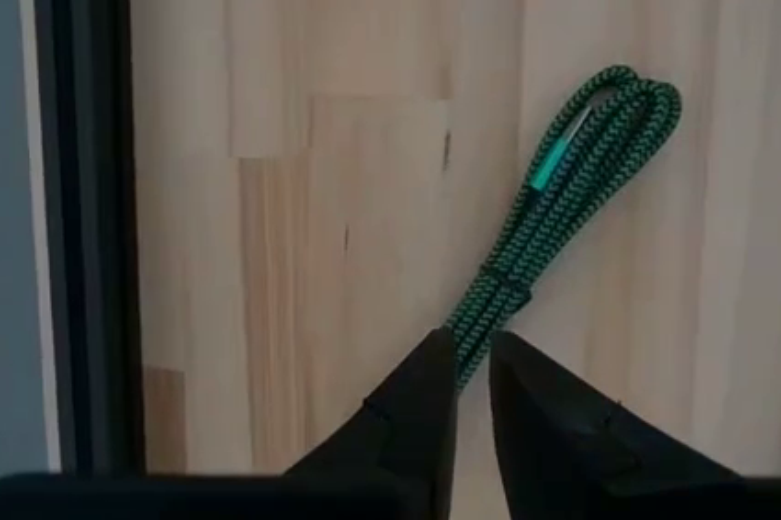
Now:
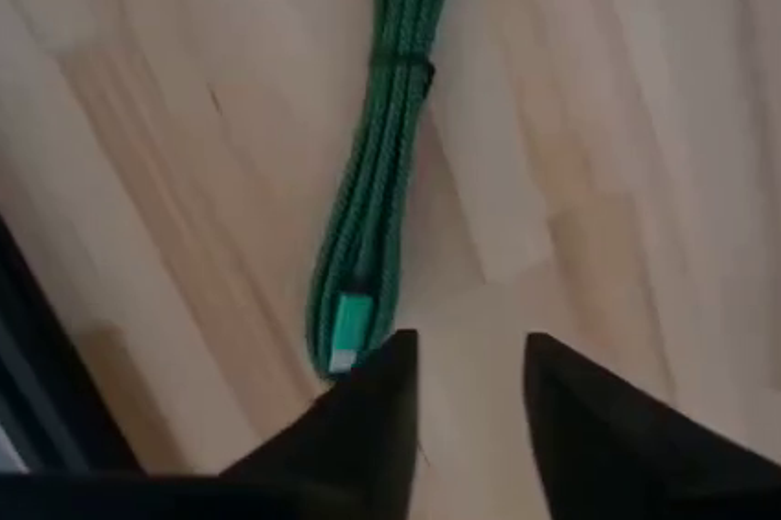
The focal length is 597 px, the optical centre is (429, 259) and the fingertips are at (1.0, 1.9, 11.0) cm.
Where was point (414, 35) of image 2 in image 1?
[525, 269]
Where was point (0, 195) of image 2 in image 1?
[145, 248]
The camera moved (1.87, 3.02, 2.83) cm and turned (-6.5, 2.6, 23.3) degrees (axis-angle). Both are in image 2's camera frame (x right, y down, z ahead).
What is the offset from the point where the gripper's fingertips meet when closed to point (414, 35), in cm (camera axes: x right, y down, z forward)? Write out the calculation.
Same point in image 1: (525, 269)
Lens distortion: small
Corrected for the turn = (525, 269) rotated by (6.5, -2.6, -23.3) degrees = (481, 170)
Disparity in y = 170 - 35 = 135 px
Pixels from centre = 170 - 259 = -89 px
Depth = (focal length * move down - pixels from centre * move ahead) / disparity = (597 * 3.02 - (-89) * 2.83) / 135 = (1802.94 - (-251.87)) / 135 = 2054.81 / 135 = 15.2 cm
Right of the camera = (x - centre x) * depth / focal length = (414 - 429) * 15.2 / 597 = -0.4 cm
Down from the camera = (y - centre y) * depth / focal length = (35 - 259) * 15.2 / 597 = -5.7 cm
From the fingertips = (right, down, depth) - fingertips = (-0.4, -5.7, 15.2) - (1.0, 1.9, 11.0) = (-1.4, -7.6, 4.2) cm
Between the fingers? no
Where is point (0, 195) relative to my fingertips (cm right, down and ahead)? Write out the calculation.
Same point in image 1: (145, 248)
Lens distortion: small
Corrected for the turn = (145, 248) rotated by (6.5, -2.6, -23.3) degrees = (118, 302)
Disparity in x = 118 - 0 = 118 px
Pixels from centre = 118 - 429 = -311 px
Depth = (focal length * move right - pixels from centre * move ahead) / disparity = (597 * 1.87 - (-311) * 2.83) / 118 = (1116.39 - (-880.13)) / 118 = 1996.52 / 118 = 16.9 cm
Right of the camera: about -12.3 cm
Down from the camera: about -1.8 cm
From the fingertips = (right, down, depth) - fingertips = (-12.3, -1.8, 16.9) - (1.0, 1.9, 11.0) = (-13.3, -3.7, 5.9) cm
Between the fingers? no
